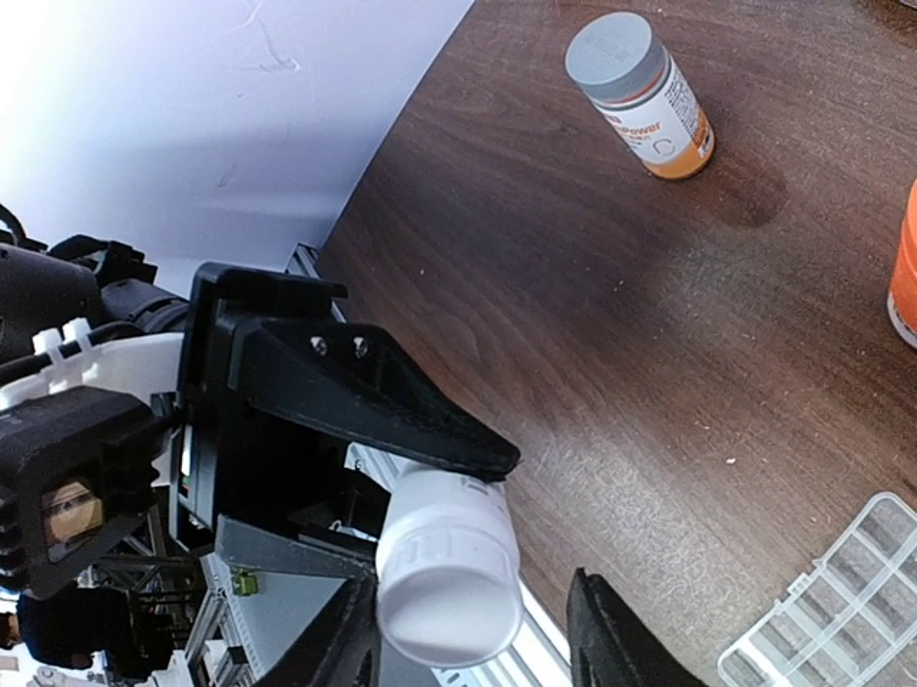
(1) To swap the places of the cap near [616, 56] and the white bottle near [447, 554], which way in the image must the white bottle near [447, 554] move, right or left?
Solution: right
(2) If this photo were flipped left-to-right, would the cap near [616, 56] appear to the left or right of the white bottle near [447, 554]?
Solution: left
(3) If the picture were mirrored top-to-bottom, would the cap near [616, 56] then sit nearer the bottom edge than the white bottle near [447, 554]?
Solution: yes
